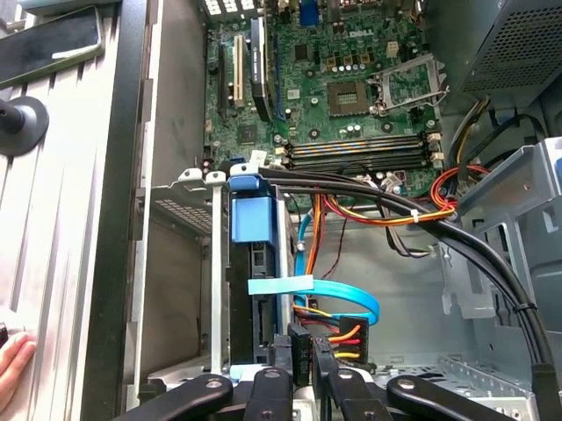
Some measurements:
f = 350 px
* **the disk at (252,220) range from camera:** 20 cm.
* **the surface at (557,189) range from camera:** 18 cm.
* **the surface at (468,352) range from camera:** 31 cm.
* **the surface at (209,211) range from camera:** 27 cm.
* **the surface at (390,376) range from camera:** 26 cm.
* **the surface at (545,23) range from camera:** 25 cm.
